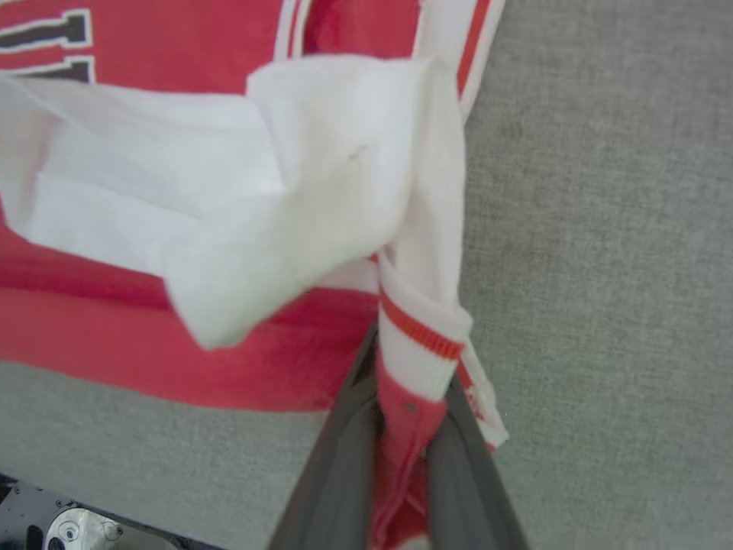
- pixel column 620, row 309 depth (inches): 3.9
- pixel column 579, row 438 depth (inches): 4.1
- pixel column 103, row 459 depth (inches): 5.5
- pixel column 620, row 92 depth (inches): 3.7
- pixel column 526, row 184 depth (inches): 4.0
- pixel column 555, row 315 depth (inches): 4.0
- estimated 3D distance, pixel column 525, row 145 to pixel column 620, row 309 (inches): 2.1
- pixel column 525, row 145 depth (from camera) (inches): 3.9
